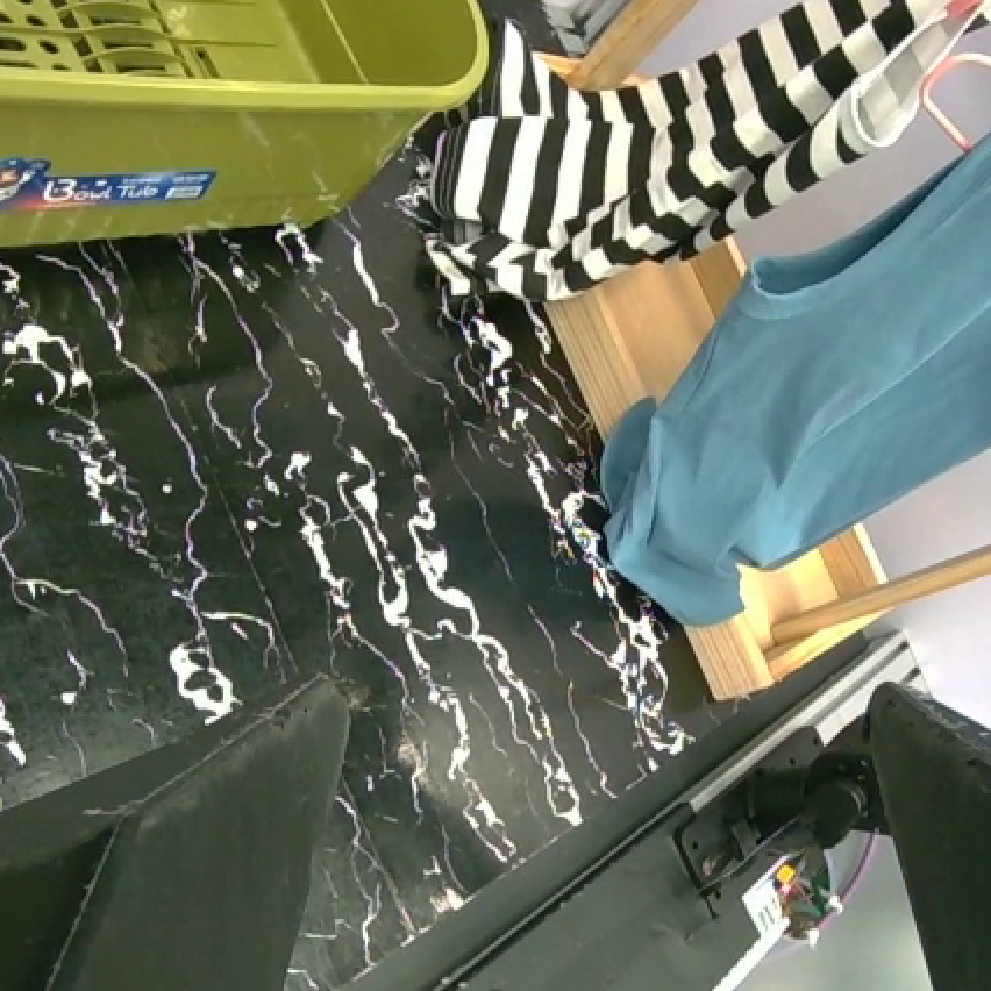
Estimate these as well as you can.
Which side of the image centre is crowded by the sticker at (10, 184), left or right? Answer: left
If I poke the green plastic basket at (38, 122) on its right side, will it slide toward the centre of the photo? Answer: no
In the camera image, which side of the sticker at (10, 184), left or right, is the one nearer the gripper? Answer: right
